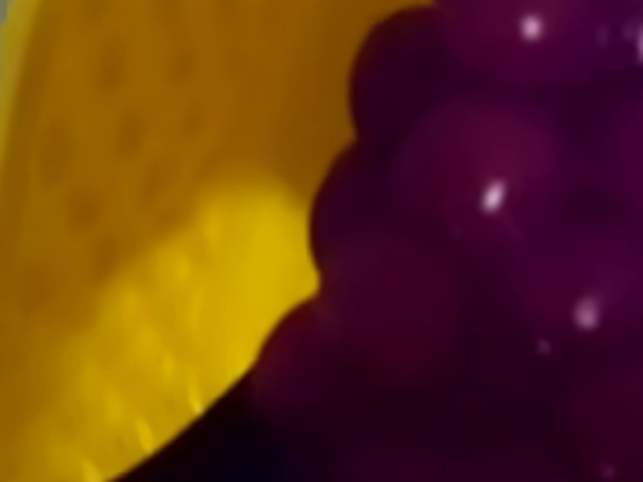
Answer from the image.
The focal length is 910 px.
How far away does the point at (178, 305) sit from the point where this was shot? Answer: 0.247m.
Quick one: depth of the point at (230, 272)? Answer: 0.258m.
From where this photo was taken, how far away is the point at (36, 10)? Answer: 0.146m.
